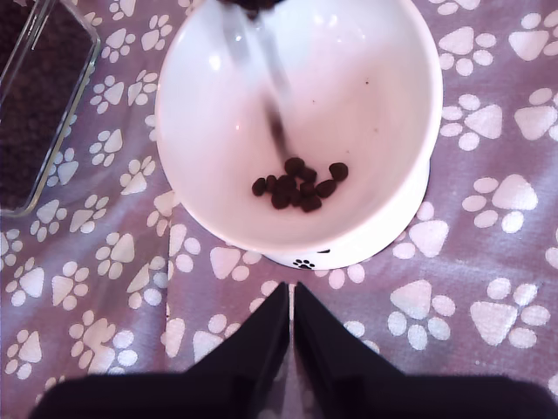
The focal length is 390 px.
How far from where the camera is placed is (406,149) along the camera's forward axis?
15.9cm

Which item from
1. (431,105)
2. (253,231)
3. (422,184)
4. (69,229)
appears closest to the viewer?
(431,105)

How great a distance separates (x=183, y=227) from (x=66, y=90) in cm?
16.2

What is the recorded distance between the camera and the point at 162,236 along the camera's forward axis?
0.26m

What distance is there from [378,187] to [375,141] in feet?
0.09

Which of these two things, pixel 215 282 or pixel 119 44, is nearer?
pixel 215 282

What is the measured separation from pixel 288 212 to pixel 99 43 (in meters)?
0.25

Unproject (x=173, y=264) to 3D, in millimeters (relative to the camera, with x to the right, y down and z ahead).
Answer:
(-68, 32, 242)

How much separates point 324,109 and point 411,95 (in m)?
0.05

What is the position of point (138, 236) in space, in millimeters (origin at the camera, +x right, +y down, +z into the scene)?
(-98, 16, 264)

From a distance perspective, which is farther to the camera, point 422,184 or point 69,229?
point 69,229

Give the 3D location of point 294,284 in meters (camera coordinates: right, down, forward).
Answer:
(0.005, 0.040, 0.219)

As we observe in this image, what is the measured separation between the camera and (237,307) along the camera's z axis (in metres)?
0.23

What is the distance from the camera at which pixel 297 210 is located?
0.624 ft

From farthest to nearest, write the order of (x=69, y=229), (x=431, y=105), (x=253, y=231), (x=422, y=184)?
(x=69, y=229)
(x=422, y=184)
(x=253, y=231)
(x=431, y=105)

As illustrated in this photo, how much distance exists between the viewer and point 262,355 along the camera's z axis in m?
0.09

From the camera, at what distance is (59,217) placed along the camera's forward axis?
0.29m

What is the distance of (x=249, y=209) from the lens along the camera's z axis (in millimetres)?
197

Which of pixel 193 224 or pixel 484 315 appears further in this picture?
pixel 193 224

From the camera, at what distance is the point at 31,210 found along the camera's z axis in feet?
0.99

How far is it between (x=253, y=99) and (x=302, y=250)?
91mm

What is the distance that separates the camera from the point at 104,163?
0.30 m

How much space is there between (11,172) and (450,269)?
0.29 m
